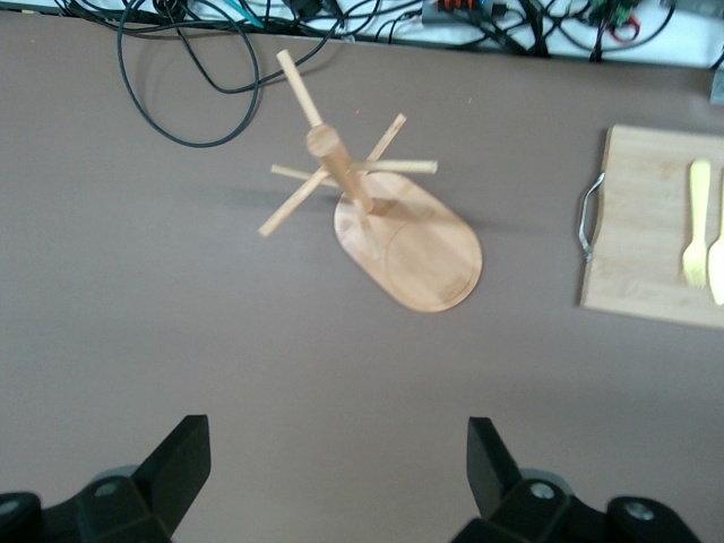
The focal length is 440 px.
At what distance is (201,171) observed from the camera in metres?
0.64

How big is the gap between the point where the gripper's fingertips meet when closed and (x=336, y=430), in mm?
477

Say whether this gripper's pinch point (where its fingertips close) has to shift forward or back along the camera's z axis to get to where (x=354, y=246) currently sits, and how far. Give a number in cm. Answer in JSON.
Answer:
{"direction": "forward", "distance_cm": 44.2}

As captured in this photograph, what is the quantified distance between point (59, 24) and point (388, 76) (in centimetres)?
51.3

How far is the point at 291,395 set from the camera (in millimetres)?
622

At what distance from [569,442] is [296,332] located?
1.309 feet

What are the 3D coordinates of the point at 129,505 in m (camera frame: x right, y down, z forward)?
(-0.055, 0.053, 0.101)

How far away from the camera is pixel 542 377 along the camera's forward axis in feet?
1.93

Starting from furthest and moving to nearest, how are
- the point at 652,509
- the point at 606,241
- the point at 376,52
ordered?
1. the point at 376,52
2. the point at 606,241
3. the point at 652,509

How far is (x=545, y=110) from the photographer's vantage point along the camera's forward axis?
59.0 centimetres

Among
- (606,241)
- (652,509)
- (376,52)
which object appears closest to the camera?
(652,509)

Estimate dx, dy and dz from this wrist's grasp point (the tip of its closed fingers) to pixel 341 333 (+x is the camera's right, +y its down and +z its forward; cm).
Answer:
(-2.4, 1.7, 45.1)

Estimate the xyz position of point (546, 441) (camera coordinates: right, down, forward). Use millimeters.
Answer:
(243, 222, 585)

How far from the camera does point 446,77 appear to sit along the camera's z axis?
1.985 feet

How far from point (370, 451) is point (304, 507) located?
12.5 centimetres

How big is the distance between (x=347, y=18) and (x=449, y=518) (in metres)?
0.72

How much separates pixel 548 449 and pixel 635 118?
0.46m

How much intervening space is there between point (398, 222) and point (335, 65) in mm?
245

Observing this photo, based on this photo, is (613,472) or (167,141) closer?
(613,472)

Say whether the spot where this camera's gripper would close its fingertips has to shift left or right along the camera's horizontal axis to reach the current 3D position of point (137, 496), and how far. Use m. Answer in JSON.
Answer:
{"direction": "left", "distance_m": 0.046}

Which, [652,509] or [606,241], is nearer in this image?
[652,509]

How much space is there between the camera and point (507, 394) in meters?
0.59

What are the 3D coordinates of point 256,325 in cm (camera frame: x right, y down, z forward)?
(-15.7, 7.0, 62.9)

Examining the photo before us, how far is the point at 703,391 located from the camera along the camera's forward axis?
56.6 cm

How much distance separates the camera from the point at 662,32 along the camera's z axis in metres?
0.58

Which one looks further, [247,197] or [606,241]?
[247,197]

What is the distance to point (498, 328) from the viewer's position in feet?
1.95
